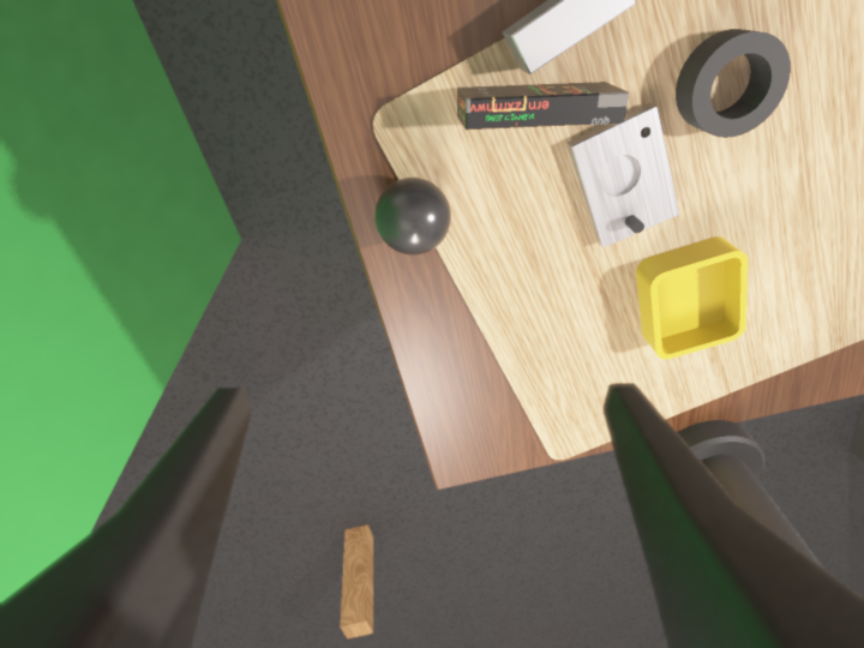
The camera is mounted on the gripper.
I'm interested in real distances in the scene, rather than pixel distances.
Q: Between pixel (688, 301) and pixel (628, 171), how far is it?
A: 111 millimeters.
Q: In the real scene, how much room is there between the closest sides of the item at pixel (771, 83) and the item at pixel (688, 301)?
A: 70 millimeters.
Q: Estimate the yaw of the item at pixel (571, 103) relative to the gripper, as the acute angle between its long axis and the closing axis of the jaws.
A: 1 deg.
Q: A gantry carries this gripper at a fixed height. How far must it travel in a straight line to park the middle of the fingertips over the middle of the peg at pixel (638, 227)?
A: 153 millimeters.
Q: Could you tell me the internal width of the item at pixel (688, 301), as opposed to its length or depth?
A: 53 millimeters.
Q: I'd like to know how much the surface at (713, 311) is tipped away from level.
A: 0 deg.
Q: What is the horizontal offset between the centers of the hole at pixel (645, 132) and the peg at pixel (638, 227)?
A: 52 millimeters.
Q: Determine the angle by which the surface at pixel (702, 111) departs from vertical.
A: 90 deg.
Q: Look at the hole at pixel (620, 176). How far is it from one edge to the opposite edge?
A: 25 millimeters.
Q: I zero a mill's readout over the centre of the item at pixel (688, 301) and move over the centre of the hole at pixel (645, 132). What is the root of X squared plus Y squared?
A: 122 millimeters.
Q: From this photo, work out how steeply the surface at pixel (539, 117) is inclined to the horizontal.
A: 0 deg.
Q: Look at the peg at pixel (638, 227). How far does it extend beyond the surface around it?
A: 11 millimeters.
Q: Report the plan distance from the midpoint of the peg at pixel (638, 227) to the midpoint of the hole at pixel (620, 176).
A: 30 millimeters.
